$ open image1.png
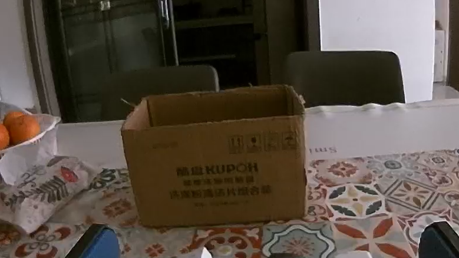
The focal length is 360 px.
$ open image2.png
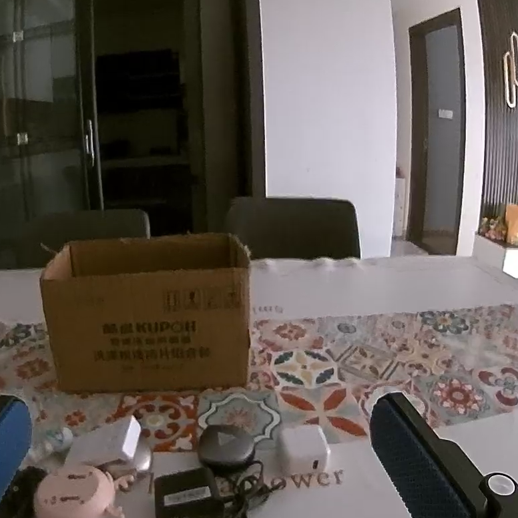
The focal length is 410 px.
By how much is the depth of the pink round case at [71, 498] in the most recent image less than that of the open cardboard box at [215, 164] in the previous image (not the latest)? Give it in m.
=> 0.162 m
